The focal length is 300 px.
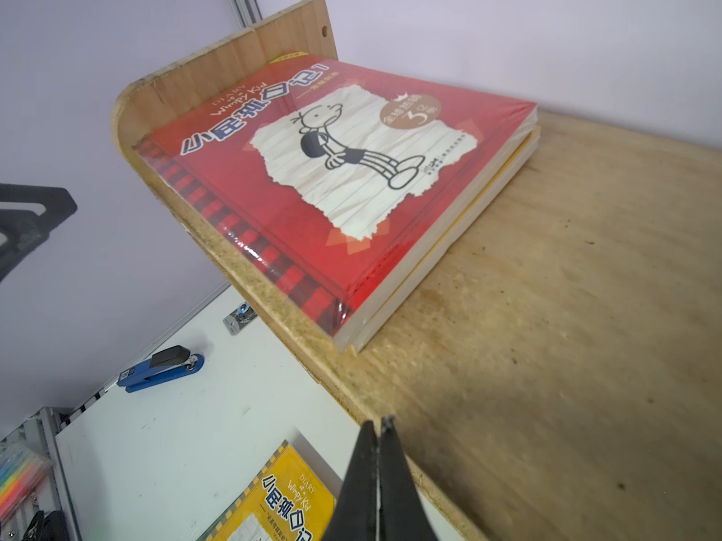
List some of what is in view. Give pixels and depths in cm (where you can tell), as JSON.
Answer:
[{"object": "highlighter pack", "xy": [0, 482]}, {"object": "red book", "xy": [339, 186], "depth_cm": 13.6}]

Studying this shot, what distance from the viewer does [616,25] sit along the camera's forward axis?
0.839 feet

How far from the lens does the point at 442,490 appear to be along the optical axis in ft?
0.281

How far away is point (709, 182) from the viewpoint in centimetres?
12.5

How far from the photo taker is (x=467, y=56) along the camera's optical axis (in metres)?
0.364

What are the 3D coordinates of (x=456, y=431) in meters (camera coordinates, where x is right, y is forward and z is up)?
(0.030, 0.094, -0.047)

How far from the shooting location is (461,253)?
0.418 feet

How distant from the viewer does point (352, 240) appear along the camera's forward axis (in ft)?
0.385

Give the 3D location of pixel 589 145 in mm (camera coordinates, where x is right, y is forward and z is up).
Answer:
(119, 151, 61)

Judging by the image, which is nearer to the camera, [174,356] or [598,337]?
[598,337]

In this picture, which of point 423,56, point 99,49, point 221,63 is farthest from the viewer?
point 99,49

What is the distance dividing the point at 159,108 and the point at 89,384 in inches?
28.14

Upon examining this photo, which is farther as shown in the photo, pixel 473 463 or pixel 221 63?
pixel 221 63

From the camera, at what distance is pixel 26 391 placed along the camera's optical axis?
60.3 centimetres

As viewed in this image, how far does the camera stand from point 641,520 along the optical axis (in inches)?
2.92

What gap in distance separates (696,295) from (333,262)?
5.03 inches

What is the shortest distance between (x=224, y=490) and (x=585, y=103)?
2.269ft

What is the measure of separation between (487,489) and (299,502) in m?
0.461
